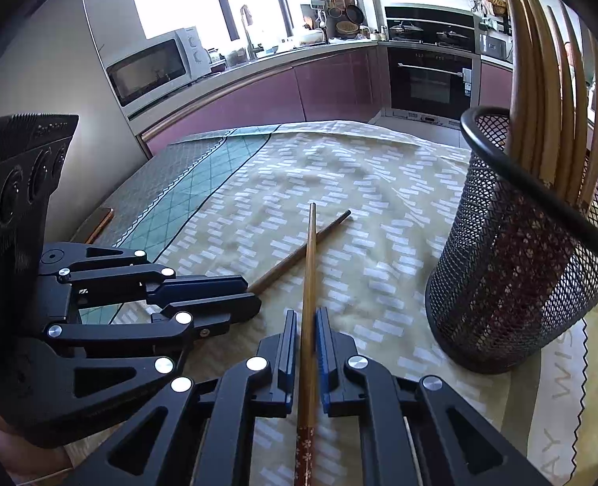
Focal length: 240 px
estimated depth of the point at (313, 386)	9.6 cm.
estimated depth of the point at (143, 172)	35.4 cm.
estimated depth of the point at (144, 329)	7.9 cm.
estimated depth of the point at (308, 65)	92.6 cm.
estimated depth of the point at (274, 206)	19.5 cm.
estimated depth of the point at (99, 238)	24.8 cm.
